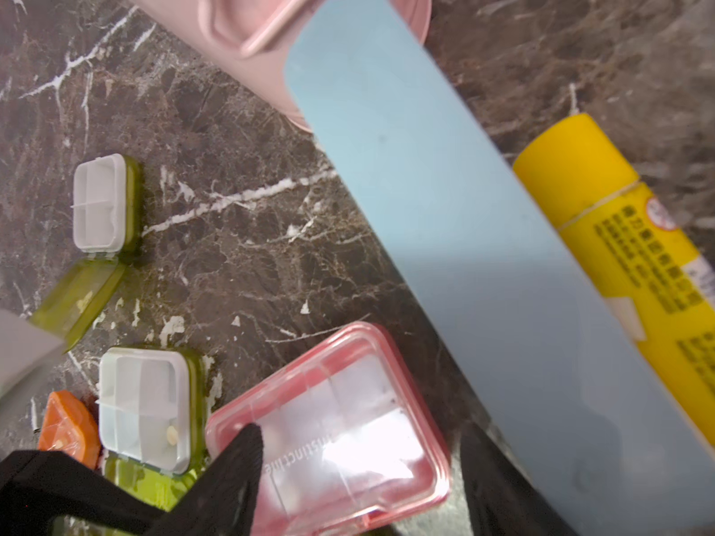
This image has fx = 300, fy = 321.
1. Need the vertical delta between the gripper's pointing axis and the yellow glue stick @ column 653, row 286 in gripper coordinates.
2.0 in up
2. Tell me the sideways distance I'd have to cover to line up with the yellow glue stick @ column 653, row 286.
2.9 in right
